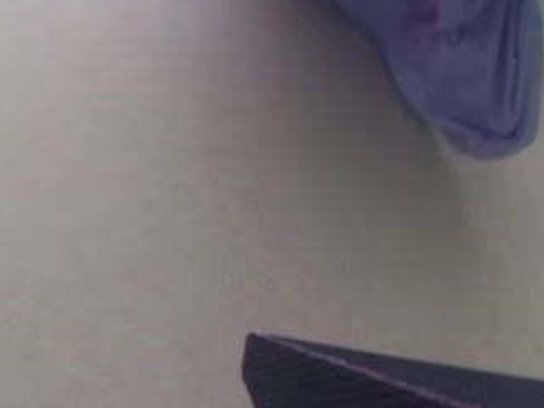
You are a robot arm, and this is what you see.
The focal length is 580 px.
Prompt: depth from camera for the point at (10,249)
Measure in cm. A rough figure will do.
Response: The camera is 23 centimetres from the point at (10,249).

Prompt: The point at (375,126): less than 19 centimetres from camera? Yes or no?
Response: no

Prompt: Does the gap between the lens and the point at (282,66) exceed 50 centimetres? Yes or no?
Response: no

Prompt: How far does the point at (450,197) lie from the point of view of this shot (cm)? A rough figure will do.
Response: 40 centimetres.

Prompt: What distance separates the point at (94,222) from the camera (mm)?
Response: I'd say 257 millimetres.

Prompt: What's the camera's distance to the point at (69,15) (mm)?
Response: Roughly 304 millimetres from the viewpoint.

